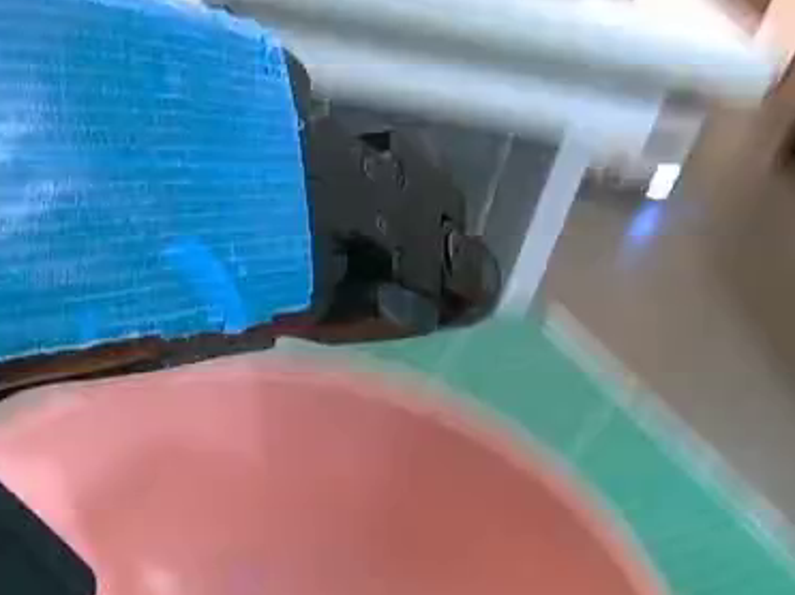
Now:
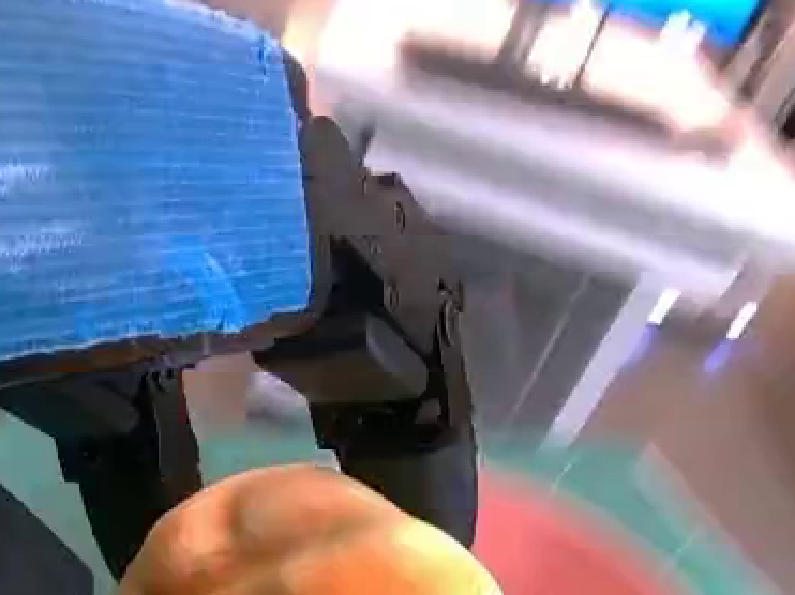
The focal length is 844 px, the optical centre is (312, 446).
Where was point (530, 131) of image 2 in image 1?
out of view
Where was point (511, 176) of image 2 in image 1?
[398, 37]
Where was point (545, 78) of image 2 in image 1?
out of view
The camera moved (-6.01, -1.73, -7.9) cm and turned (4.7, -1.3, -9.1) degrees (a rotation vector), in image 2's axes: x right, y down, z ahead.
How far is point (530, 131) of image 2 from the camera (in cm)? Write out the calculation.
In image 1: out of view, so can't triangulate
Estimated depth ≈ 93.2 cm
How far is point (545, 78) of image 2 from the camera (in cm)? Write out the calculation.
In image 1: out of view, so can't triangulate
Estimated depth ≈ 110.2 cm
